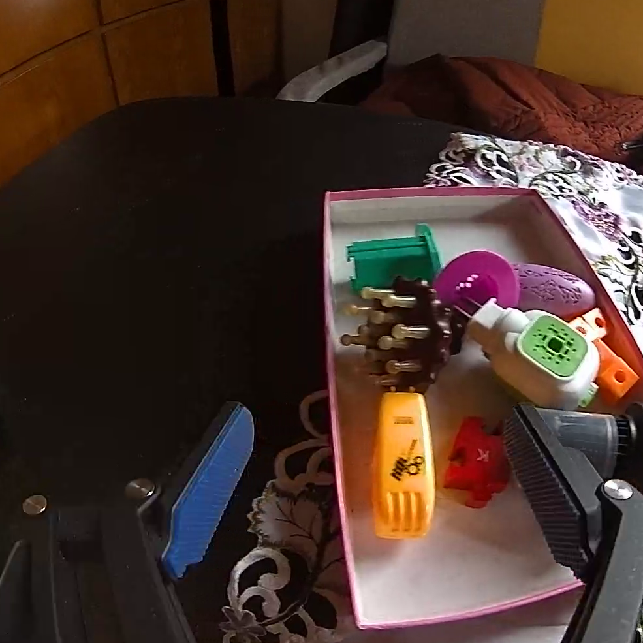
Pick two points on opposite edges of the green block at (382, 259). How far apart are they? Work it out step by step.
Real span ≈ 5.7 cm
Edge pixels: (350, 264), (437, 251)
Apparent span = √((437 - 350)² + (264 - 251)²) = 88 px
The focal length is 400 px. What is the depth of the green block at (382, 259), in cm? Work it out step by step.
Depth = focal length · real span / apparent span = 400 · 5.7 / 88 = 25.9 cm
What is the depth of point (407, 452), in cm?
17.0
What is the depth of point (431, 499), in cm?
15.7
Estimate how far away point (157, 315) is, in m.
0.264
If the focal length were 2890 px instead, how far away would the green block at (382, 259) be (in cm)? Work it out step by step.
Depth = focal length · real span / apparent span = 2890 · 5.7 / 88 = 187.2 cm
